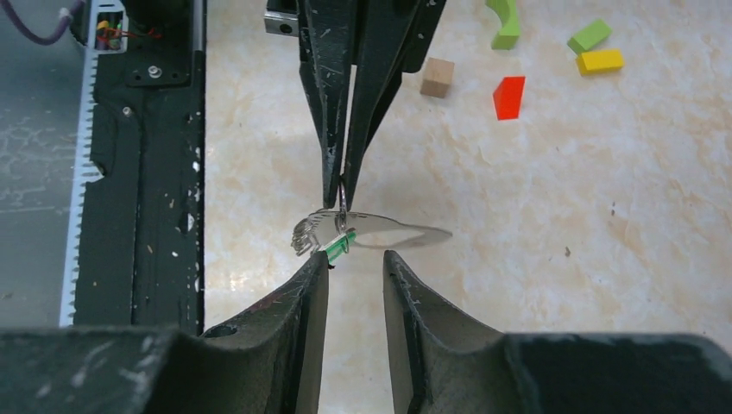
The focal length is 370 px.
<question>What is the maximum extent of the red block?</question>
<answer>4.8 cm.</answer>
<question>Ignore everything else; how wide is the tan cube?</question>
<answer>3.2 cm.</answer>
<question>What's the red block's width?</question>
<answer>3.0 cm.</answer>
<question>How far is the red block near (509,90) located from the tan cube near (438,71)?</question>
<answer>8.4 cm.</answer>
